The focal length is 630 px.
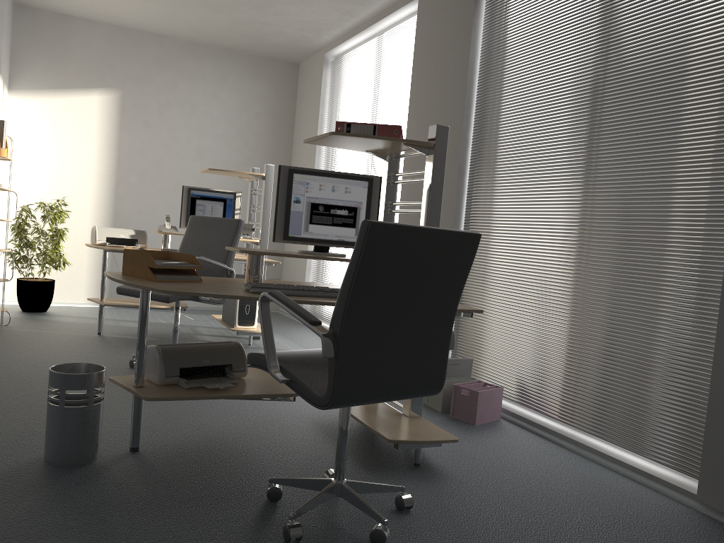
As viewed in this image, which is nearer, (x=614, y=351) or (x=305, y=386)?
(x=305, y=386)

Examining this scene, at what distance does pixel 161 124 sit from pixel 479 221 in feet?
13.8

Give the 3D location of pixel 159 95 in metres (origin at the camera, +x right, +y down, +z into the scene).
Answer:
(-2.21, -1.93, 6.84)

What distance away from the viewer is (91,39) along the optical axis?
21.4ft

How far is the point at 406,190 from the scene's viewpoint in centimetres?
498

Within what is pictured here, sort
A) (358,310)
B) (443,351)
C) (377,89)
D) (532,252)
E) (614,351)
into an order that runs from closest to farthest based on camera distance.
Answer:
(358,310), (443,351), (614,351), (532,252), (377,89)

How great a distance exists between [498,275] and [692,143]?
1458mm

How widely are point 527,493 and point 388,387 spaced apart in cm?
99

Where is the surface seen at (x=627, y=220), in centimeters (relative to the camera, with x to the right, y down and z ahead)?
(131, -25, 310)

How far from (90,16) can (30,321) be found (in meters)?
3.17

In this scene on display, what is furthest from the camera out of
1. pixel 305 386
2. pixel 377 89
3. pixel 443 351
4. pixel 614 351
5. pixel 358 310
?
pixel 377 89

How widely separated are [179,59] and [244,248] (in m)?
4.67

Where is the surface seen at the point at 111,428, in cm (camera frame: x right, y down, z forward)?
(-117, 74, 293)

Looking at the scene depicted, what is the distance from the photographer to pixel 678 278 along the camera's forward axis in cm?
282

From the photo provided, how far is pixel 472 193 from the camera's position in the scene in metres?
4.28

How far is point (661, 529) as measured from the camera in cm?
236

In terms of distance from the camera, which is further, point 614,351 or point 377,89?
point 377,89

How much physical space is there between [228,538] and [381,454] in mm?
1045

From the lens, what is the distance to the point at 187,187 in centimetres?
551

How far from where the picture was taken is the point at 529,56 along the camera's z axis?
3.84 m

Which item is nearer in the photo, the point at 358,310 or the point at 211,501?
the point at 358,310

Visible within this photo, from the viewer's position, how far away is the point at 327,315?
6.45 m

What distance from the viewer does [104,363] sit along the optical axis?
4.20 meters
